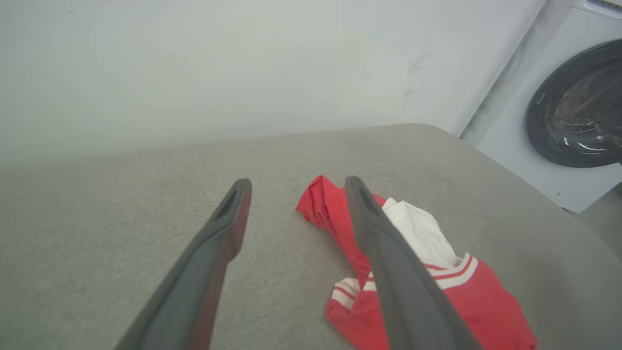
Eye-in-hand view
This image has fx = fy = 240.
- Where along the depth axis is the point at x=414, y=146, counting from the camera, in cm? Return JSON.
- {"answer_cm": 51.7}
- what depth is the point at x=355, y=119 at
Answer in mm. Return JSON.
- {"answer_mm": 774}
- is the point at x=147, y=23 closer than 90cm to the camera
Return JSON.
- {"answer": true}
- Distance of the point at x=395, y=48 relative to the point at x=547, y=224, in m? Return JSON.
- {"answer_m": 0.546}
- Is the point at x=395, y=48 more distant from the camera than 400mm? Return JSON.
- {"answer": true}
